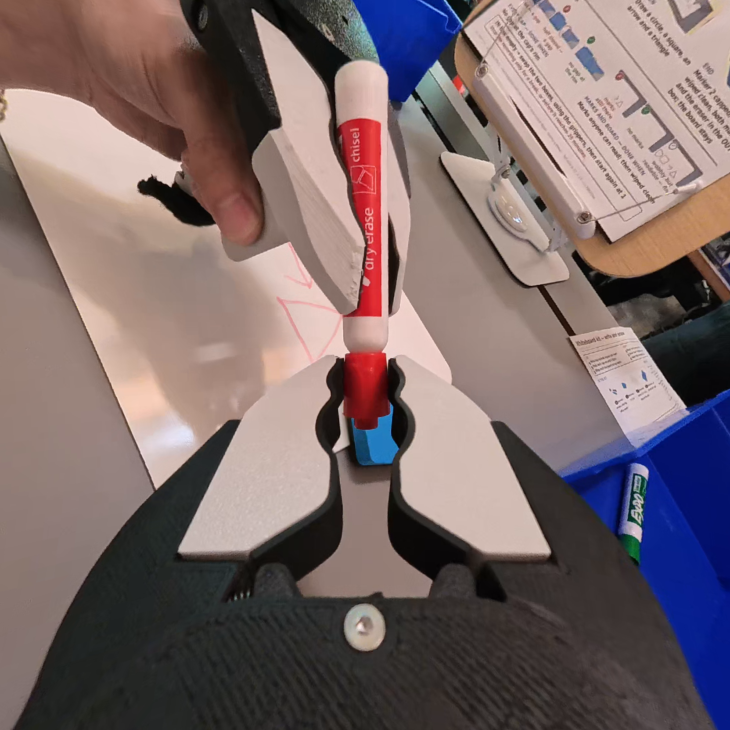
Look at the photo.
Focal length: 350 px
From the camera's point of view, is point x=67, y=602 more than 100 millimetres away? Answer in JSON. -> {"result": true}
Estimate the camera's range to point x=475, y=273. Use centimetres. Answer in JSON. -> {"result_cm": 40.7}
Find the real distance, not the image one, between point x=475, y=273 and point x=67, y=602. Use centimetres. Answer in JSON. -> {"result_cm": 41.3}
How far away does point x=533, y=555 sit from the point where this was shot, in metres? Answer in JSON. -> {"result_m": 0.061}
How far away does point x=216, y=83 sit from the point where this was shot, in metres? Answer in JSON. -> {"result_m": 0.124}
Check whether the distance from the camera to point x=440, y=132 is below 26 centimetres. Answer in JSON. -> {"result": false}
